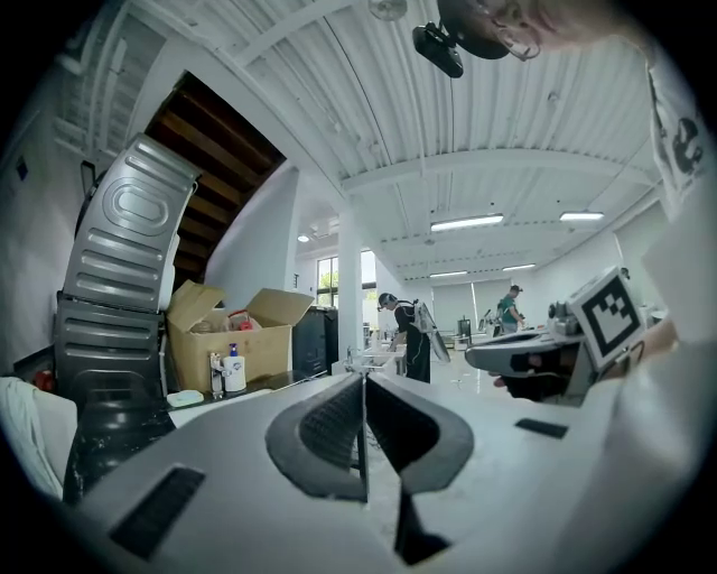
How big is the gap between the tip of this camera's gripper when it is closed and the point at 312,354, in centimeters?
163.8

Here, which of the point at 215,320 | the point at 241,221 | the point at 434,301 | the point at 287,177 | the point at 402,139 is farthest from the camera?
the point at 434,301

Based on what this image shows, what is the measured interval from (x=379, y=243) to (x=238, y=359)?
11.025 feet

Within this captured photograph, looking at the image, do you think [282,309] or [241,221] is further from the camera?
[241,221]

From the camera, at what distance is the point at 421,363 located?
190.4cm

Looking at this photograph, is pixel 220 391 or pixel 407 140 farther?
pixel 407 140

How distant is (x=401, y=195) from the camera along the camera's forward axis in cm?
226.8

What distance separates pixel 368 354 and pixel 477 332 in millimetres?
3948

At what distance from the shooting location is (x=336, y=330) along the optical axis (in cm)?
221.9

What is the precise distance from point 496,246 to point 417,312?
3.246 metres

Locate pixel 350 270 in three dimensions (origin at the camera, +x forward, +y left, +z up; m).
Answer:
(2.028, 0.122, 0.207)

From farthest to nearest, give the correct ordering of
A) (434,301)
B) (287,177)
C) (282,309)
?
(434,301) → (287,177) → (282,309)

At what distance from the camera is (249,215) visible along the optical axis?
1.724 m

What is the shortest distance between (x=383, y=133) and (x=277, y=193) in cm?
126.0

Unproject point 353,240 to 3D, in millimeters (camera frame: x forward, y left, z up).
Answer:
(2087, 85, 600)

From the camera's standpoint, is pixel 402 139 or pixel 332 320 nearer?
pixel 402 139

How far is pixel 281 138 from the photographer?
1.106m

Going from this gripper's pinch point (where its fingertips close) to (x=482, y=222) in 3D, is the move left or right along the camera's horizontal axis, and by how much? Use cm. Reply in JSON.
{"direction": "right", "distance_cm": 185.5}

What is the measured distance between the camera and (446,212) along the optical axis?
251.5cm

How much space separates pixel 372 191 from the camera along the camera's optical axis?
220.3 cm

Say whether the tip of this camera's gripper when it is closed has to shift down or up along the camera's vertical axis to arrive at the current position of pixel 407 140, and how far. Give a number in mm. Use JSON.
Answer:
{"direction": "up", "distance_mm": 1589}

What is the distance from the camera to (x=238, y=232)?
69.22 inches

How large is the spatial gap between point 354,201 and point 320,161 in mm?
825

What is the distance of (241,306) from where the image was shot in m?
1.444

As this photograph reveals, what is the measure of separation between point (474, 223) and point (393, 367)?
2.371 metres

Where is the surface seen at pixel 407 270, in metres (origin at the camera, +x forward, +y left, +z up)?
(4.446, -1.267, 0.462)

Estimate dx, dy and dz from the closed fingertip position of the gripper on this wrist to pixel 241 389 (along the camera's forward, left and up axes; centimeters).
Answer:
(45.2, 50.7, -37.5)
